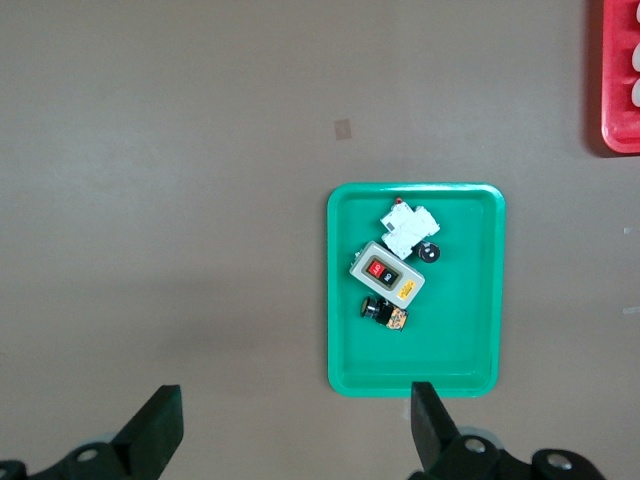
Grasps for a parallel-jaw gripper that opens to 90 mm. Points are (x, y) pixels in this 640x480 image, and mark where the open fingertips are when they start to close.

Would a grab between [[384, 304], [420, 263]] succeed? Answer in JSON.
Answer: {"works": true}

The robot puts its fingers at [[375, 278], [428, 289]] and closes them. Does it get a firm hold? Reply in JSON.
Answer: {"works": false, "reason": "finger_hits_object"}

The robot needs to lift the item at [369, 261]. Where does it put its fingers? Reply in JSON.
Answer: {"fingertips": [[369, 292], [400, 250]]}

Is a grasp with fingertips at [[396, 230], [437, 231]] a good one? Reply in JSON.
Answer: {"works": false, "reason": "slips"}

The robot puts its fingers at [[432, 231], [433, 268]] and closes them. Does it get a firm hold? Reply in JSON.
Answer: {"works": true}

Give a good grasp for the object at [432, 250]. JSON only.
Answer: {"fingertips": [[399, 250], [448, 254]]}

